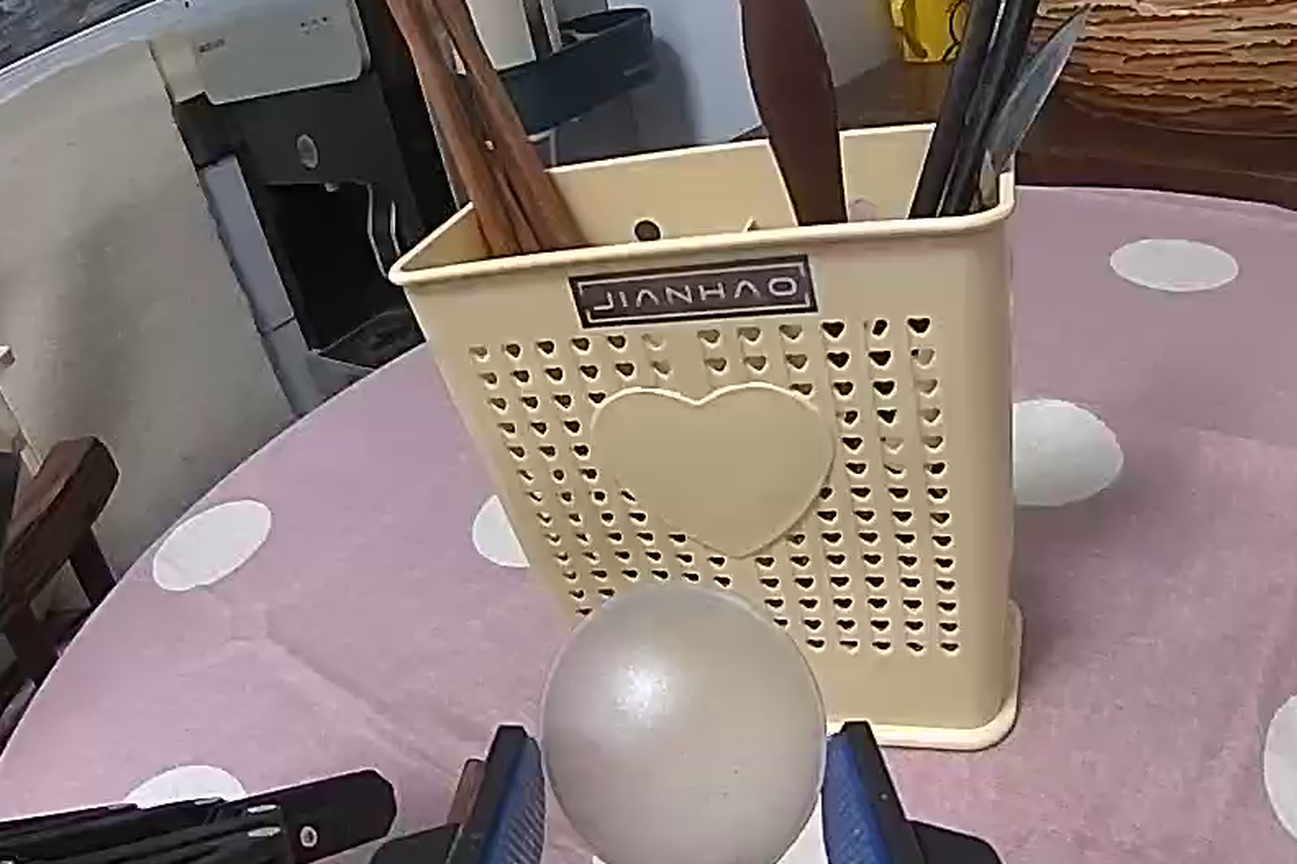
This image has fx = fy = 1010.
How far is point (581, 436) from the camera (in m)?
0.240
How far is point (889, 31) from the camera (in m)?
0.994
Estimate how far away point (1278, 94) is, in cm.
57.4
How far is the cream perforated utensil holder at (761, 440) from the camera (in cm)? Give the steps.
True size ≈ 13.0 cm
Opposite edges: (474, 443), (1009, 436)
Size in pixels = √((1009 − 474)² + (443 − 436)²) = 535 px
Distance = focal length × true size ÷ size in pixels = 1010 × 13.0 ÷ 535 = 24.5 cm
